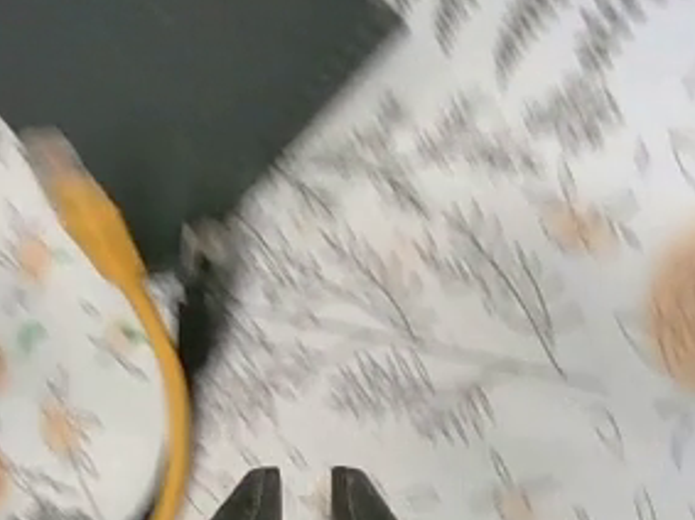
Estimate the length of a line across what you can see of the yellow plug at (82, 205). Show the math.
Real size ≈ 5.3 cm
Edge pixels: (33, 131), (134, 282)
Apparent size = √((134 − 33)² + (282 − 131)²) = 182 px
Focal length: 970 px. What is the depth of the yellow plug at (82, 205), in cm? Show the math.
Depth = focal length × real size ÷ apparent size = 970 × 5.3 ÷ 182 = 28.2 cm
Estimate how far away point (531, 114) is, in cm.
24.6
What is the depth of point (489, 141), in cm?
25.1
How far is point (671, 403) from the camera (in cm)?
24.2
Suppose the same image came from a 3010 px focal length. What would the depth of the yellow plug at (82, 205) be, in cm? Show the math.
Depth = focal length × real size ÷ apparent size = 3010 × 5.3 ÷ 182 = 87.7 cm
